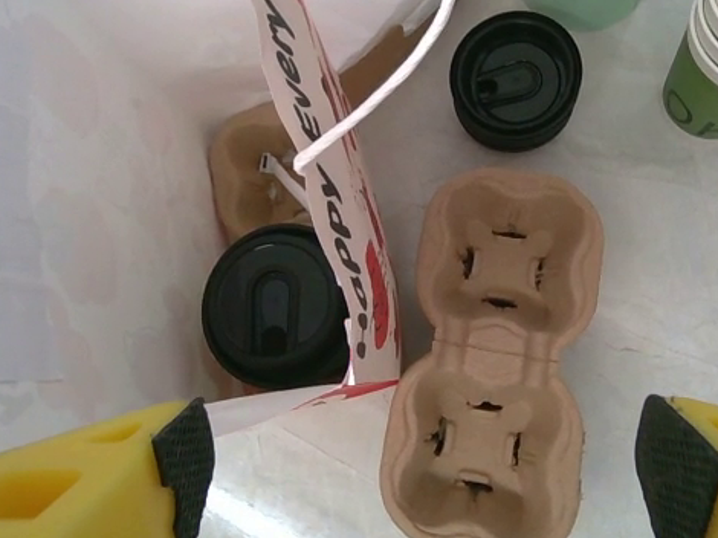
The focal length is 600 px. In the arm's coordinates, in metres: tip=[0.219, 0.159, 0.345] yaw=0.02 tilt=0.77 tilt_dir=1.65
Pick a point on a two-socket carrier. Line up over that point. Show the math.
Two-socket carrier: at (497, 340)
Going straight down, the gripper lands at: (447, 406)
Gap right in the image ≈ 0.029 m
Gap up in the image ≈ 0.035 m
Image right, in the arm's axes = (cos(yaw), sin(yaw)) = (cos(0.02), sin(0.02)) = (1.000, 0.020)
Image up, in the arm's axes = (-sin(yaw), cos(yaw)) = (-0.020, 1.000)
Move = gap right × image right + gap up × image up = 0.029 × (1.000, 0.020) + 0.035 × (-0.020, 1.000) = (0.028, 0.036) m
Target = tip + move = (0.219, 0.159) + (0.028, 0.036) = (0.247, 0.195) m
Distance to move = √(0.028² + 0.036²) = 0.046 m
Already lined up (within 0.02 m)? 0.046 ≥ 0.02, so no
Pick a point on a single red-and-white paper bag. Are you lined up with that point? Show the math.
Single red-and-white paper bag: at (84, 64)
Going straight down, the gripper lands at: (447, 406)
Gap right in the image ≈ -0.171 m
Gap up in the image ≈ 0.159 m
Image right, in the arm's axes = (cos(yaw), sin(yaw)) = (cos(0.02), sin(0.02)) = (1.000, 0.020)
Image up, in the arm's axes = (-sin(yaw), cos(yaw)) = (-0.020, 1.000)
Move = gap right × image right + gap up × image up = -0.171 × (1.000, 0.020) + 0.159 × (-0.020, 1.000) = (-0.174, 0.156) m
Target = tip + move = (0.219, 0.159) + (-0.174, 0.156) = (0.045, 0.315) m
Distance to move = √((-0.174)² + 0.156²) = 0.234 m
Lined up (within 0.02 m)? 0.234 ≥ 0.02, so no
